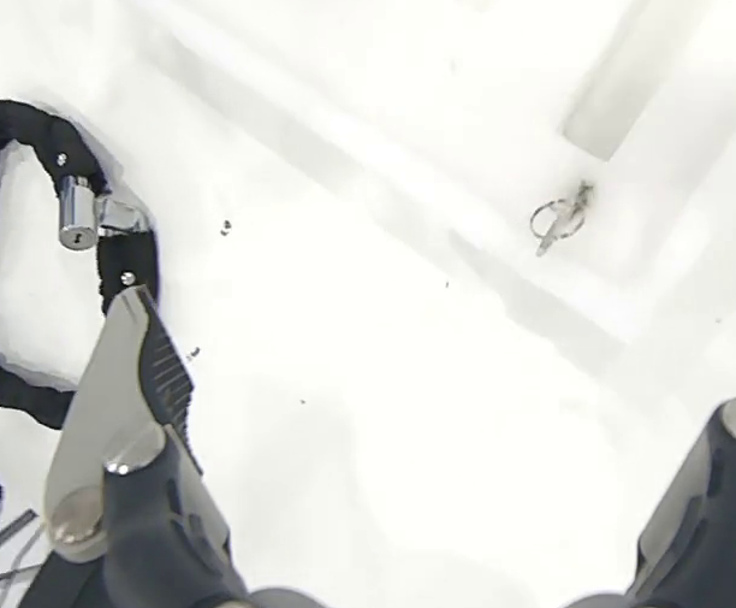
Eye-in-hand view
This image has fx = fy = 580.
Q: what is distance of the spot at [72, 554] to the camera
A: approx. 9.1 cm
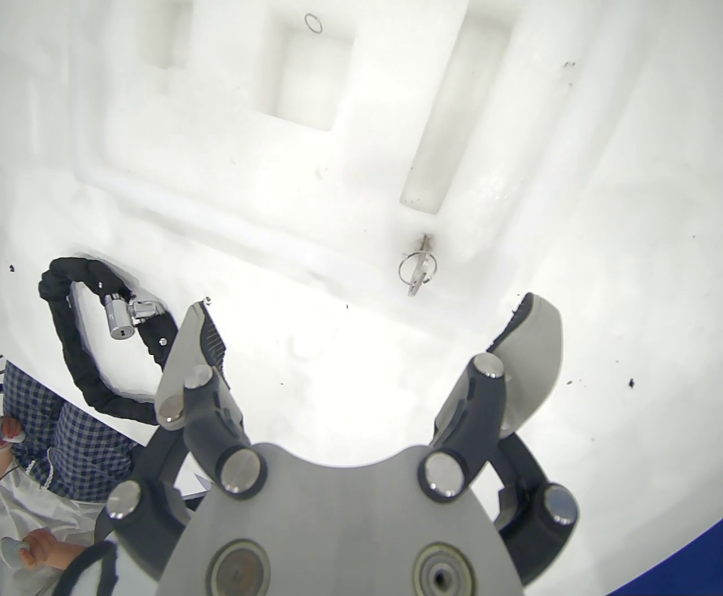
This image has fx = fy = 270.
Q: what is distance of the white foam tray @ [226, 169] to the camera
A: approx. 16.7 cm
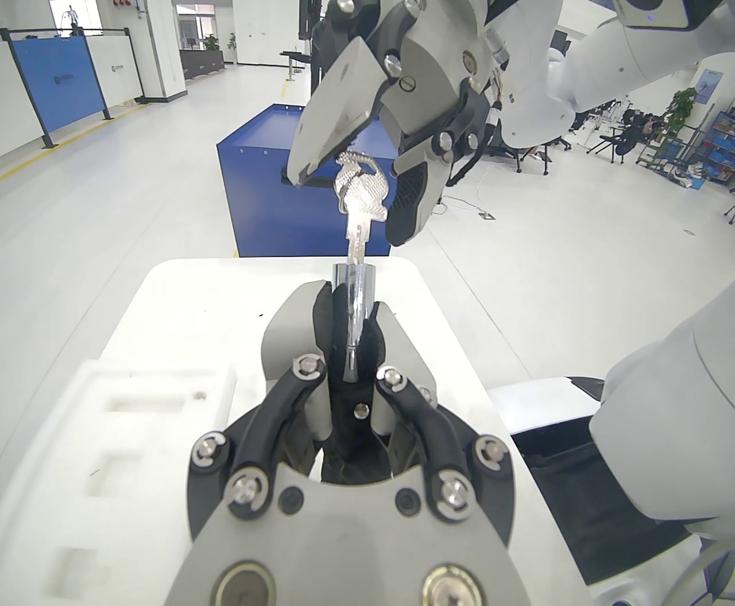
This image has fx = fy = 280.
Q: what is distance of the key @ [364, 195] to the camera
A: approx. 12.8 cm
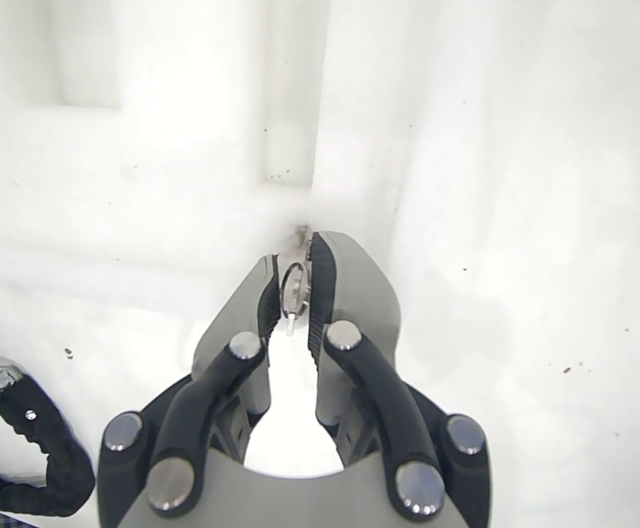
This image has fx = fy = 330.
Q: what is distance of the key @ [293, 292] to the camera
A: approx. 11.8 cm
